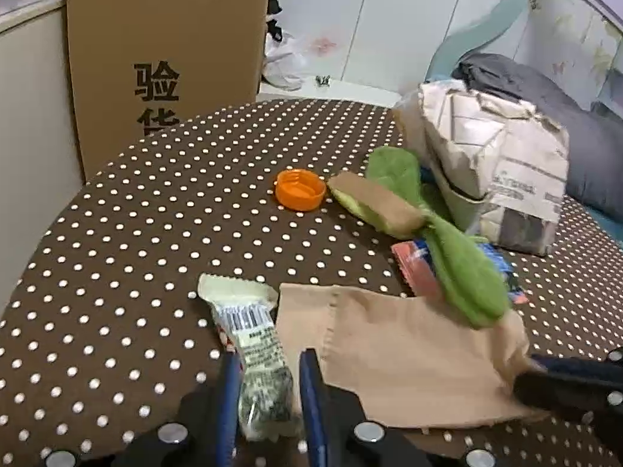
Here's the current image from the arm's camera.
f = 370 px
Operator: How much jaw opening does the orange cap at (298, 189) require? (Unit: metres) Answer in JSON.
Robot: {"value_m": 0.034}
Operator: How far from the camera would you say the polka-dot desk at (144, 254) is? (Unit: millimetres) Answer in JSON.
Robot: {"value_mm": 183}
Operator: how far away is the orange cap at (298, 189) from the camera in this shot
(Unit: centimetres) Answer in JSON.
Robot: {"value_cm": 22.6}
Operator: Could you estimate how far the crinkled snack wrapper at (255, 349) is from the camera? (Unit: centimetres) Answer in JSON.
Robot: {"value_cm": 14.1}
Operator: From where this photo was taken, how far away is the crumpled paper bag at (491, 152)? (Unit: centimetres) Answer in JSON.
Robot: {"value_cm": 20.0}
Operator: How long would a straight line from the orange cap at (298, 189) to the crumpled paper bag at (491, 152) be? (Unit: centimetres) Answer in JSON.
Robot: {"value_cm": 13.3}
